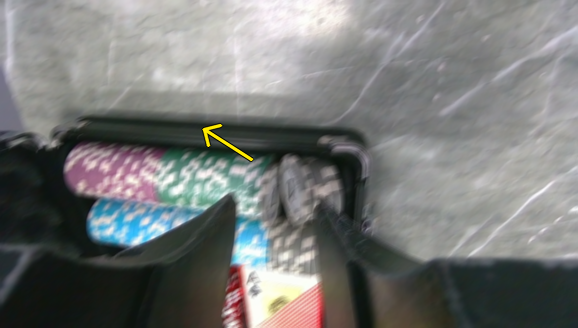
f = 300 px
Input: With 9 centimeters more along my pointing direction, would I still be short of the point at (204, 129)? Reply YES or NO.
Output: NO
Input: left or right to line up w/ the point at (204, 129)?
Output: left
